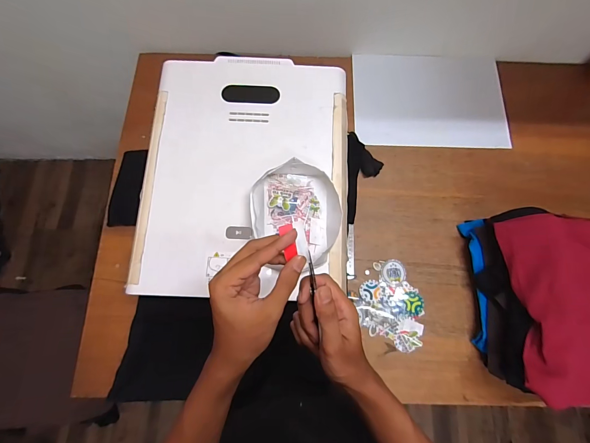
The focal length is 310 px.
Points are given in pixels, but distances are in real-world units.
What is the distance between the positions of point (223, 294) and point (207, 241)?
0.30 meters

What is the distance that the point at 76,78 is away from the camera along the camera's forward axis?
1611 mm

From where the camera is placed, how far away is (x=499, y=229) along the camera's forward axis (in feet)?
2.11

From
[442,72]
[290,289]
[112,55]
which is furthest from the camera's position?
[112,55]

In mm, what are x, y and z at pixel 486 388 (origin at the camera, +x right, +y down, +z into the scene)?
(414, 361, 671)

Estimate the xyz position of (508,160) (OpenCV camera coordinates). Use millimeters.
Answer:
(554, -158, 806)

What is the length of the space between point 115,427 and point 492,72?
6.281ft

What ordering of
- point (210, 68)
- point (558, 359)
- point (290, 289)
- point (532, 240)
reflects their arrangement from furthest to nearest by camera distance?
point (210, 68), point (532, 240), point (558, 359), point (290, 289)

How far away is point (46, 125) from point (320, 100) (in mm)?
1737

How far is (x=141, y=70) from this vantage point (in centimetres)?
89.5

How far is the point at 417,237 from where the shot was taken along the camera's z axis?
768mm

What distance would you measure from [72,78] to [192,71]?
1377 millimetres

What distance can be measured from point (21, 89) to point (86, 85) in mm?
284

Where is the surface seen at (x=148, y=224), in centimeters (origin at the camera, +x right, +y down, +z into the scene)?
(-28.0, 0.7, 59.2)

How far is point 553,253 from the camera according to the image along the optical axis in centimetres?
60.6

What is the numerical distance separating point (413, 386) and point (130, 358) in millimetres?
615

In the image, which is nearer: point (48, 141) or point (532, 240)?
point (532, 240)

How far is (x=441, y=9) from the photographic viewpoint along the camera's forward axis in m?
0.90

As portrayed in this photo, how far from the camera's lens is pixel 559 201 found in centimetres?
78.5

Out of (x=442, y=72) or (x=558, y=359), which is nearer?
(x=558, y=359)

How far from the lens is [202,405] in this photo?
30.9cm

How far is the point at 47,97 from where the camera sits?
1.60 metres

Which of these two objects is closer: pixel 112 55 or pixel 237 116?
pixel 237 116
